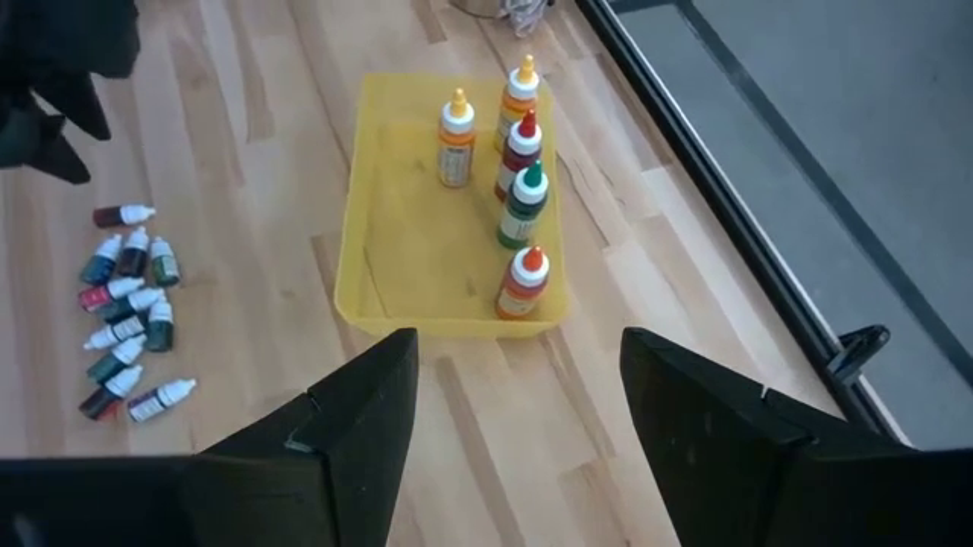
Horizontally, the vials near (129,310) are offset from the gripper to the left.
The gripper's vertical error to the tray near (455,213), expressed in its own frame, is 6.7 cm down.
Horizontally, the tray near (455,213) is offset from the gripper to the left.
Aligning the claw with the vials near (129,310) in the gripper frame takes 31.2 cm left and 12.4 cm down.
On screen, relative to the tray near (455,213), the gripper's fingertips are lower.
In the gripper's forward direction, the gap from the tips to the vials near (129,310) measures 28.1 cm.
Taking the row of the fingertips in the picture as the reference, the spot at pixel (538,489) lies below it.
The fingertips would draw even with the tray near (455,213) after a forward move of 39.1 cm.
